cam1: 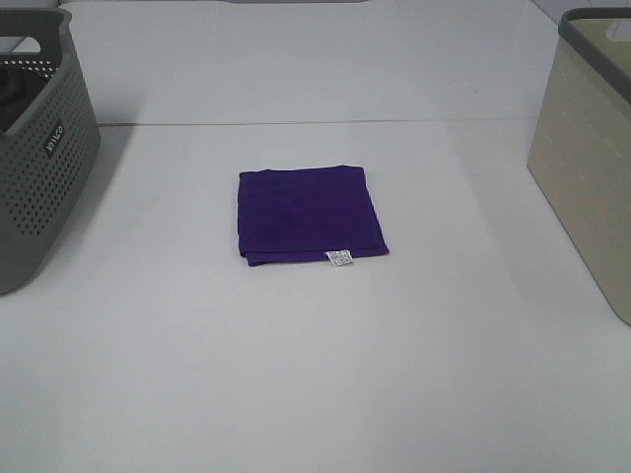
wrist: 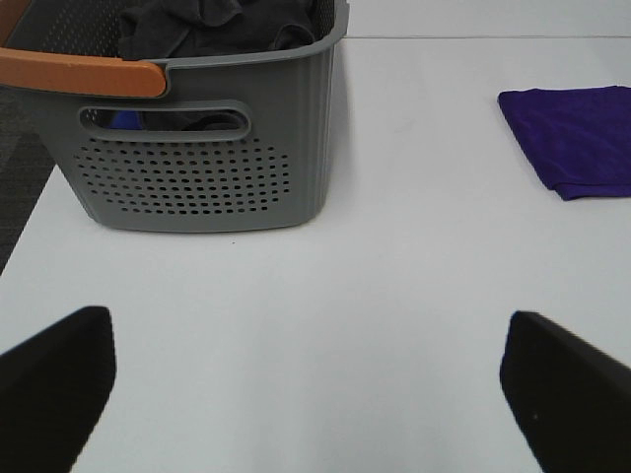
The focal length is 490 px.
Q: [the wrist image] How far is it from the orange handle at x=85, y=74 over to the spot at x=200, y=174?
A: 4.4 inches.
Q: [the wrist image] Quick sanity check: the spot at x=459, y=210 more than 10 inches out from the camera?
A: Yes.
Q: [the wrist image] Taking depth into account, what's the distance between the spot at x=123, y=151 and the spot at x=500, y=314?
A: 12.6 inches.
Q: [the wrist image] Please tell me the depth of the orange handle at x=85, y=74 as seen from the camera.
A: 12.1 inches.
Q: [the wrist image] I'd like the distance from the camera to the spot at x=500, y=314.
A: 15.4 inches.
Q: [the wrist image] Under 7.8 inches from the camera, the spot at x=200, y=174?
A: No.
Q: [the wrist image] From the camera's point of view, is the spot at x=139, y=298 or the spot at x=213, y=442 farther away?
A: The spot at x=139, y=298.
